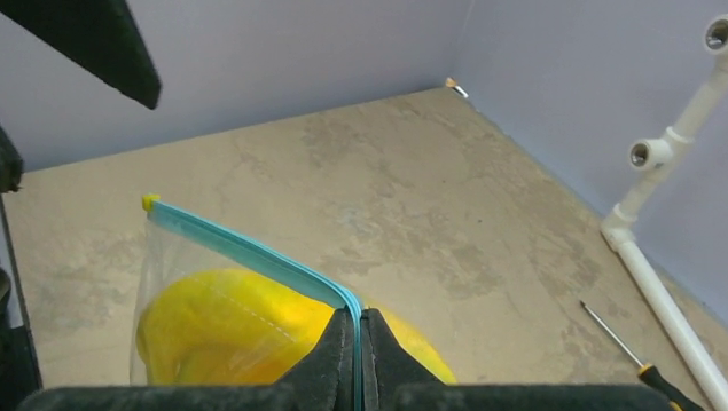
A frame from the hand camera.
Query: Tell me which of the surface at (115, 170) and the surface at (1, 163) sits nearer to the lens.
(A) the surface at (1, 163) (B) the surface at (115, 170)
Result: A
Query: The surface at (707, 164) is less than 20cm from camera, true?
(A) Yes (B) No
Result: B
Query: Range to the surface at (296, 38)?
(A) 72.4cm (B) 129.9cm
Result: A
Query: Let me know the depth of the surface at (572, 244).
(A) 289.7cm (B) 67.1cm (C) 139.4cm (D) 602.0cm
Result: B
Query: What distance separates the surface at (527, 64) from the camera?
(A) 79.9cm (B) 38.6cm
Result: A
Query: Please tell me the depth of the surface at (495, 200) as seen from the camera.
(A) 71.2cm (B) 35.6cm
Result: A
